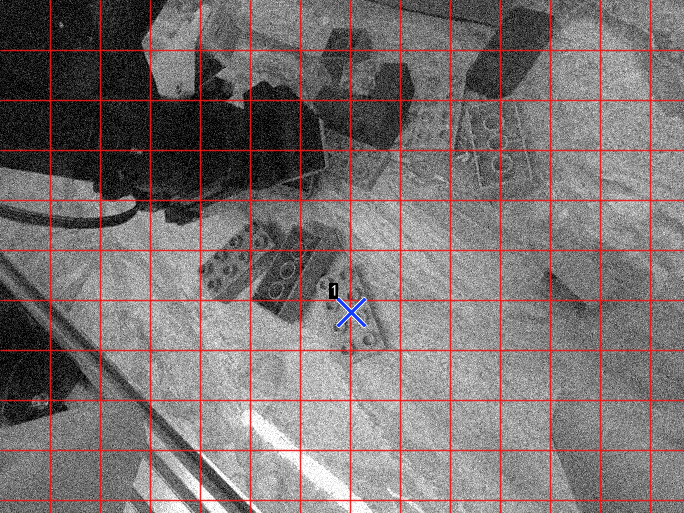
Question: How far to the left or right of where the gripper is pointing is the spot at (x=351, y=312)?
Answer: Right by 0.005m.

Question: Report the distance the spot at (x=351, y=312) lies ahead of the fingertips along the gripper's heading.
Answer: 0.171m.

